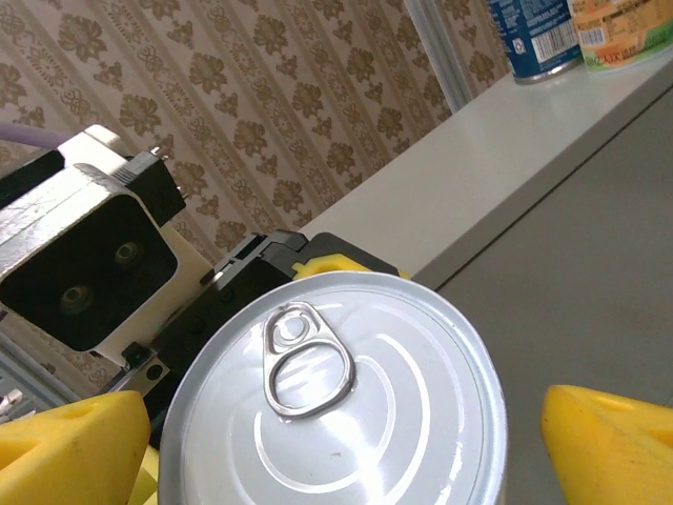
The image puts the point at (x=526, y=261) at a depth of 297 millimetres.
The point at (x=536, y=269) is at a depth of 303 millimetres.
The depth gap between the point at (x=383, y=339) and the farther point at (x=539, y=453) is 255 millimetres.
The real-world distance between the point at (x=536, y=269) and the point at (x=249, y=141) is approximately 628 millimetres.
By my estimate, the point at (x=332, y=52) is 822 millimetres from the camera.
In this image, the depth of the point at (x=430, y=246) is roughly 277 millimetres.
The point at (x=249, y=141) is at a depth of 793 millimetres.
